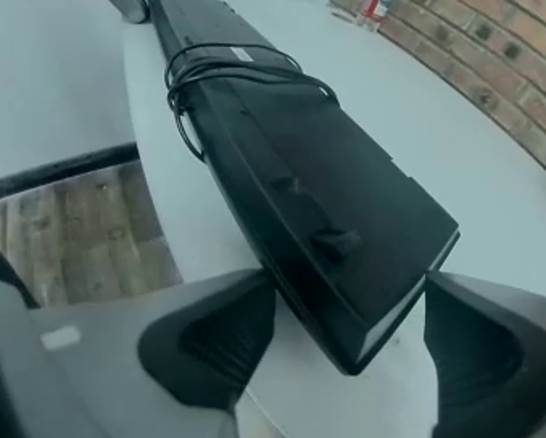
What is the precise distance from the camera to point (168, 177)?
0.148 metres

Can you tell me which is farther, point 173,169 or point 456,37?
point 456,37

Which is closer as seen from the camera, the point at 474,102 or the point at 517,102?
the point at 517,102

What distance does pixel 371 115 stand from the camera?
0.781 feet

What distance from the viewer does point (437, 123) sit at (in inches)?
10.62

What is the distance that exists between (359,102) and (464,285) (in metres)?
0.237

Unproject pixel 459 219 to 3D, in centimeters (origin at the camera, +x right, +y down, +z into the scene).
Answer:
(16.1, 0.9, 17.7)

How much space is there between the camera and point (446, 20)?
0.331m

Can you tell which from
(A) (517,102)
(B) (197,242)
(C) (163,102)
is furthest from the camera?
(A) (517,102)

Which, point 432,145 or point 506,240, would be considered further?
point 432,145

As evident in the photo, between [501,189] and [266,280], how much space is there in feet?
0.997

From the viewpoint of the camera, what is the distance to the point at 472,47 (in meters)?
0.317

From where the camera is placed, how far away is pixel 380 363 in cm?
11.5

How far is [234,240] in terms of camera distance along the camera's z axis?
0.450 ft

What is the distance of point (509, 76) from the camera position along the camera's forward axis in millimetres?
281

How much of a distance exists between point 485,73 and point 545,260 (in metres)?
0.423

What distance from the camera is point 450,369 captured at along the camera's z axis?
0.268 ft

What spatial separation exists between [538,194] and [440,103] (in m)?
0.228

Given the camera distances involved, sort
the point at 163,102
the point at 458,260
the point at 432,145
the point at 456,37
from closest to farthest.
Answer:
the point at 458,260, the point at 163,102, the point at 432,145, the point at 456,37

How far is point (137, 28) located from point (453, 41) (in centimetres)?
60.2

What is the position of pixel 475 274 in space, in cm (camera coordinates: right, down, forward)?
(14.8, 5.2, 14.8)

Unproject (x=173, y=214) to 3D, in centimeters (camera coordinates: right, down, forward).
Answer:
(-5.4, -0.1, 13.8)

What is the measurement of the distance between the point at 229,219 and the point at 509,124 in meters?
0.570
